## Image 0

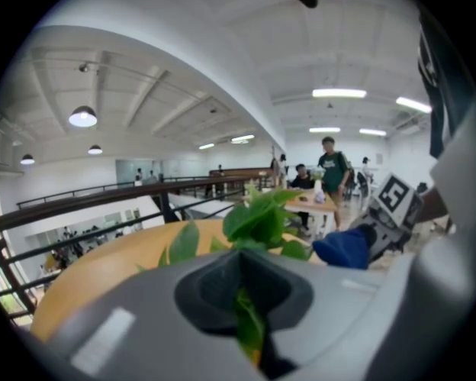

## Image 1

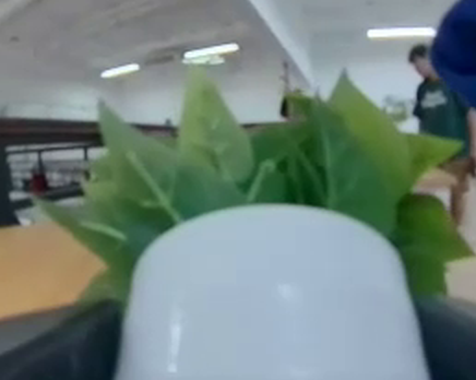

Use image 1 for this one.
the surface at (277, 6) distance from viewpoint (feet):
9.6
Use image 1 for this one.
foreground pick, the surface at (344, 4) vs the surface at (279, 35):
surface at (279, 35)
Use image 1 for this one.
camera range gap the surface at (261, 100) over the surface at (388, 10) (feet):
6.7
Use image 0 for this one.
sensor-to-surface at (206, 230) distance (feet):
2.0
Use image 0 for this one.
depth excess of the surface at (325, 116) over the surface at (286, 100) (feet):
1.6
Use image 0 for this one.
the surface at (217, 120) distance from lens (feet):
14.4
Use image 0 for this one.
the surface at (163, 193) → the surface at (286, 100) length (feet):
14.1
